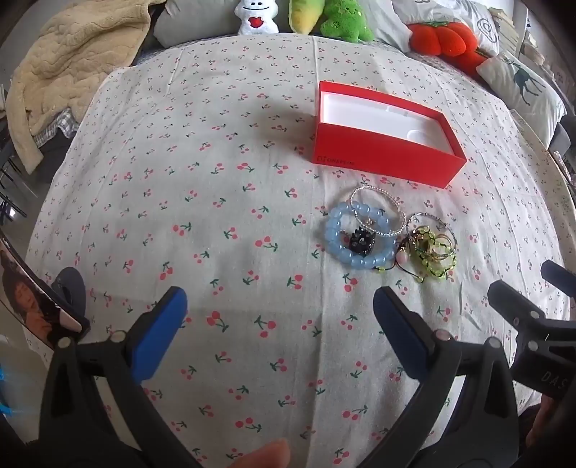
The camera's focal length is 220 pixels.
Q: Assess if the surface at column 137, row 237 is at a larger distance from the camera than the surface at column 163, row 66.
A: Nope
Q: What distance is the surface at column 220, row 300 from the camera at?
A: 161 millimeters
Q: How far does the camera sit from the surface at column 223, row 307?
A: 158 millimeters
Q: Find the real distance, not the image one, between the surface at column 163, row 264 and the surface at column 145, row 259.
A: 21 millimeters
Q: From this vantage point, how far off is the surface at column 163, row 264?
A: 176 millimeters
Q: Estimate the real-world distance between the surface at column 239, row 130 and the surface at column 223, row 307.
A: 205 millimeters
